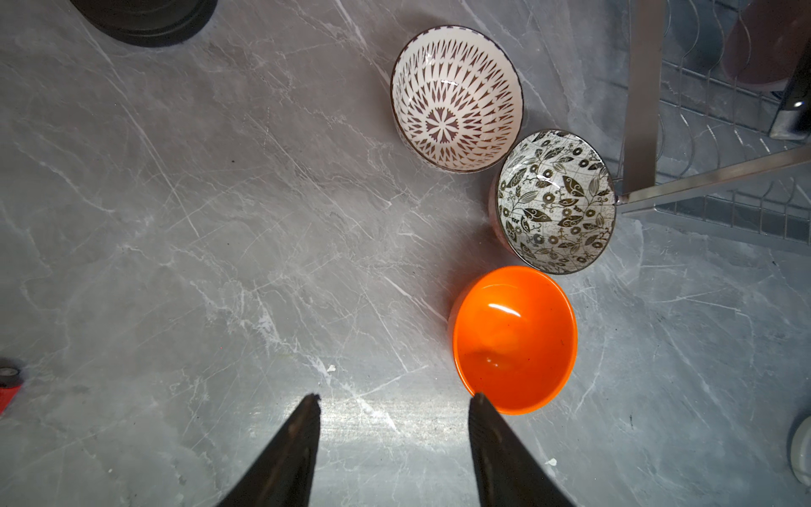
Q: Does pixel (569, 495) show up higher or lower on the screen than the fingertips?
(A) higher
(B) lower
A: B
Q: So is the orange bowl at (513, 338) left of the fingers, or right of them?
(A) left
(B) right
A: B
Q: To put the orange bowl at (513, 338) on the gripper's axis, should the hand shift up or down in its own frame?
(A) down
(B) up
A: A
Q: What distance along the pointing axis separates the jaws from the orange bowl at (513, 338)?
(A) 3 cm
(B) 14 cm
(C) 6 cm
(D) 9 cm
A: B
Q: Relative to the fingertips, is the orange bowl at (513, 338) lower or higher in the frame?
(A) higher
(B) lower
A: A
